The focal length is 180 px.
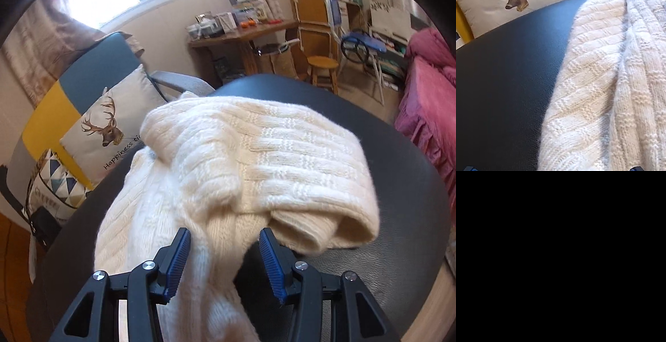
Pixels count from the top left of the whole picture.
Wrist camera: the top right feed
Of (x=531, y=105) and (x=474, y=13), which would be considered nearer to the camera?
(x=531, y=105)

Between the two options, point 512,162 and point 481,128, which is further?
point 481,128

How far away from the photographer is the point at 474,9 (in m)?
0.685

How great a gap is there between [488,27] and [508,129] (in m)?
0.674

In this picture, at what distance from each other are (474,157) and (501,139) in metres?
0.044

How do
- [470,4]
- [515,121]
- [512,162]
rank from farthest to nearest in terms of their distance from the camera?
1. [470,4]
2. [515,121]
3. [512,162]

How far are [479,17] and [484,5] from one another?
0.208 ft

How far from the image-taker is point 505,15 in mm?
747

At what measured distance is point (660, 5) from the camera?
18.0 centimetres

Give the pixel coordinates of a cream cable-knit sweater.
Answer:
[643,86]

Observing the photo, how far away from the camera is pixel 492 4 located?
0.706 meters

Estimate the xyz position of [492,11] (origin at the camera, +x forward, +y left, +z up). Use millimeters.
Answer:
(718, 300, 344)

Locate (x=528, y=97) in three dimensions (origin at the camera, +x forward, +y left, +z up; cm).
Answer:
(24.0, 4.4, -1.6)

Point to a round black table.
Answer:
[462,112]

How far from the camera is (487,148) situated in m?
0.199

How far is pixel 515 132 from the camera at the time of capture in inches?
8.19

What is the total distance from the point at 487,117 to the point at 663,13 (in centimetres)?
26.5

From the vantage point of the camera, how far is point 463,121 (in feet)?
0.776

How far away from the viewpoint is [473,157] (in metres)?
0.192
